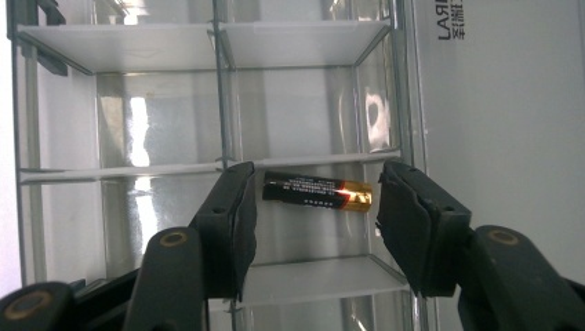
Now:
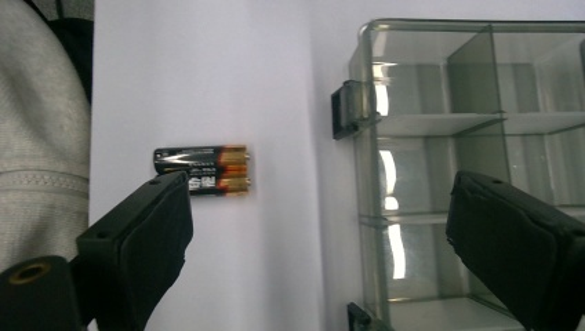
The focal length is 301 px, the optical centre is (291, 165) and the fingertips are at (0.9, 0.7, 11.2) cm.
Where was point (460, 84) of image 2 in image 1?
out of view
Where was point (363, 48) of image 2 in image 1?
out of view
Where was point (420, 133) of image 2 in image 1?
[175, 64]
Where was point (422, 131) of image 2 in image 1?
[175, 61]
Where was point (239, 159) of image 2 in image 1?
out of view
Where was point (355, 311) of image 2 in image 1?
[77, 287]
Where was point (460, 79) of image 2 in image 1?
out of view
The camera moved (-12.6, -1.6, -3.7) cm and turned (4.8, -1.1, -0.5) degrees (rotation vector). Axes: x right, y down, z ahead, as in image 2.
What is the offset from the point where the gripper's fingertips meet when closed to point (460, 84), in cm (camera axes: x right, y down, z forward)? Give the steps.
Same point in image 1: out of view, so can't triangulate
Depth by eye: about 17.5 cm
Right of the camera = (x - centre x) * depth / focal length = (460 - 291) * 17.5 / 301 = 9.8 cm
Down from the camera = (y - centre y) * depth / focal length = (84 - 165) * 17.5 / 301 = -4.7 cm
From the fingertips = (right, down, depth) - fingertips = (9.8, -4.7, 17.5) - (0.9, 0.7, 11.2) = (8.9, -5.4, 6.3) cm
Between the fingers? no
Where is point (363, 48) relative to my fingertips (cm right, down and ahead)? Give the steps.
Same point in image 1: out of view, so can't triangulate
Depth by eye: about 14.5 cm
Right of the camera = (x - centre x) * depth / focal length = (363 - 291) * 14.5 / 301 = 3.5 cm
Down from the camera = (y - centre y) * depth / focal length = (48 - 165) * 14.5 / 301 = -5.6 cm
From the fingertips = (right, down, depth) - fingertips = (3.5, -5.6, 14.5) - (0.9, 0.7, 11.2) = (2.6, -6.3, 3.3) cm
Between the fingers? no
